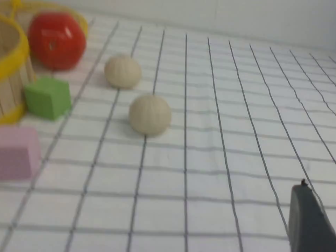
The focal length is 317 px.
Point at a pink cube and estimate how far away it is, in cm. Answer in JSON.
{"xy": [12, 152], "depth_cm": 29.0}
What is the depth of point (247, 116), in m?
0.46
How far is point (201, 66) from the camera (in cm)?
57.9
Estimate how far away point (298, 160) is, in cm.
39.4
